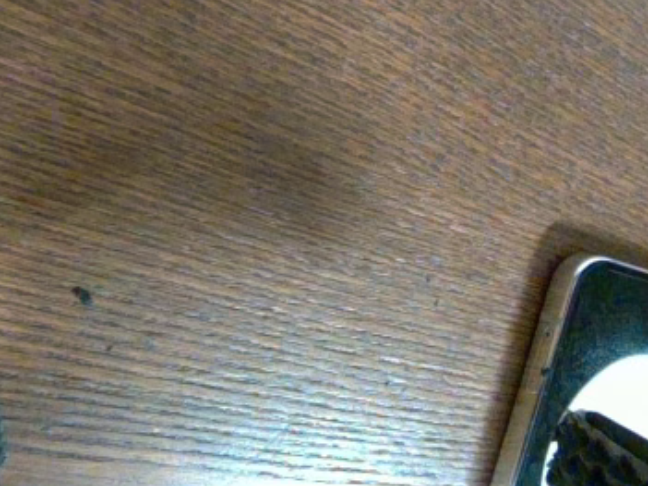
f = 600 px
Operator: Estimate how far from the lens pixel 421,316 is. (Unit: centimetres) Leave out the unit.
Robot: 13
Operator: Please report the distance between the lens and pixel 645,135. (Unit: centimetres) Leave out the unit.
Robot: 16
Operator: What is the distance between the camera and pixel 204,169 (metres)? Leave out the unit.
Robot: 0.11
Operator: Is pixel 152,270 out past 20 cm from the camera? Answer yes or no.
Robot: no
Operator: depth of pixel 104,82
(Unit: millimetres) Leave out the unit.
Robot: 98
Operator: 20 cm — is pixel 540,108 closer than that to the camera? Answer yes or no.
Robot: yes
